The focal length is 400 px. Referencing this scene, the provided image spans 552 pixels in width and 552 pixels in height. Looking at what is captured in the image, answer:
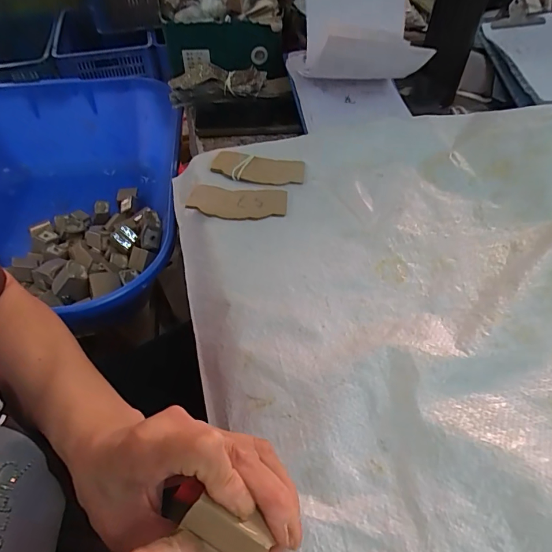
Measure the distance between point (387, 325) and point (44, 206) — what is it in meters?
0.835

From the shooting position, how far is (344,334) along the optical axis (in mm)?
344

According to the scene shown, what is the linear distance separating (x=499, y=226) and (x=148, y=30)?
1.701 metres

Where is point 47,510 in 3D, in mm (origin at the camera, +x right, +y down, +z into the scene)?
(-148, 152, 260)

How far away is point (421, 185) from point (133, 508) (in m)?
0.431

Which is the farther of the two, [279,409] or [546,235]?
[546,235]

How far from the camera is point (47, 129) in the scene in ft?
2.858

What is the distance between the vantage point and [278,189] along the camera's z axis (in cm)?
46.7

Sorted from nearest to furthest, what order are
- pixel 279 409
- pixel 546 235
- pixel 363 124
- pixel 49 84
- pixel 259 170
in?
pixel 279 409 → pixel 546 235 → pixel 259 170 → pixel 363 124 → pixel 49 84

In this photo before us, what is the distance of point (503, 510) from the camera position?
252 mm

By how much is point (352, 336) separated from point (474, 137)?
340 millimetres

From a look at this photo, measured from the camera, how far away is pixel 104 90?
2.769ft

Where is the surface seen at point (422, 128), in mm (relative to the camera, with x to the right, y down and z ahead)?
(193, -194, 527)

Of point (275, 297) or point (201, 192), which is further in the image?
point (201, 192)

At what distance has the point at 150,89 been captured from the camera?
0.828 metres

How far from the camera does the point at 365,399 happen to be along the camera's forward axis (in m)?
0.299

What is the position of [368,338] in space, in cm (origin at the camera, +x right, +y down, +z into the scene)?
(7.7, 5.3, 33.7)

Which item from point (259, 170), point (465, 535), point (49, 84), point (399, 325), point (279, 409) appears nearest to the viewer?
point (465, 535)

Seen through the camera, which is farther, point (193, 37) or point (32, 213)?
point (32, 213)

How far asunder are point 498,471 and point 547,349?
126 millimetres

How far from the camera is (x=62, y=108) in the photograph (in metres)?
0.861

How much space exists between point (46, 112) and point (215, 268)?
71.1 cm

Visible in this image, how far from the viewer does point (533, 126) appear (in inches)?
19.30
